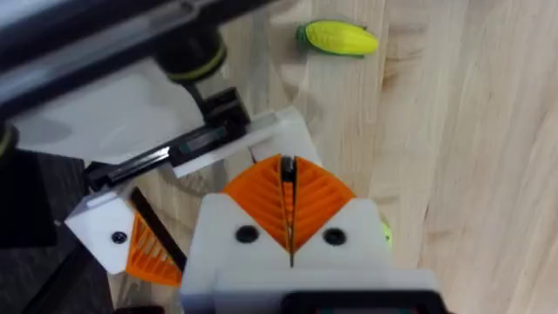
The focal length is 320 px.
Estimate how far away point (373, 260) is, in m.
0.108
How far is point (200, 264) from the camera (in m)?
0.108
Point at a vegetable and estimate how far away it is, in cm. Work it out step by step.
Position in the image: (338, 38)
Edges: (297, 33), (377, 42)
Size in the image = √((377 - 297)² + (42 - 33)²) = 81 px
Actual size ≈ 8.8 cm
Distance from the camera = focal length · actual size / size in the image = 320 · 8.8 / 81 = 34.8 cm
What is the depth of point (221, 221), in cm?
12.6
